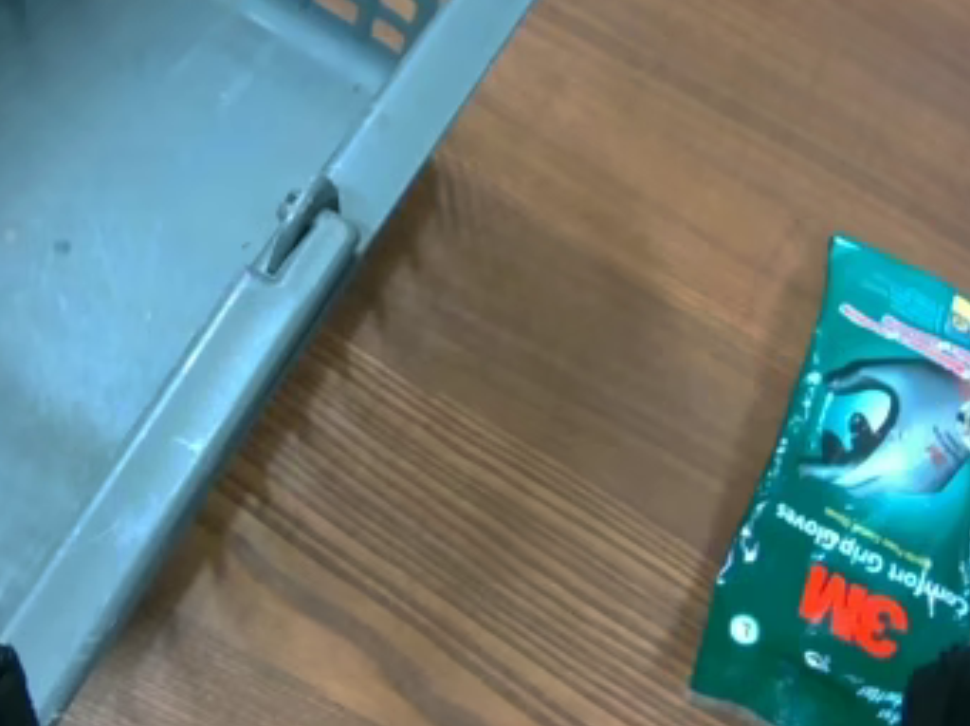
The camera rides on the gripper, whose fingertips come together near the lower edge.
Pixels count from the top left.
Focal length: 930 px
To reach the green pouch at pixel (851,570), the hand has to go right.
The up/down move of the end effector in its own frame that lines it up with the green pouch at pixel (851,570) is 9.0 inches down.
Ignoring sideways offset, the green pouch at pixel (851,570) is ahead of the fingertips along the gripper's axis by 12.1 inches.
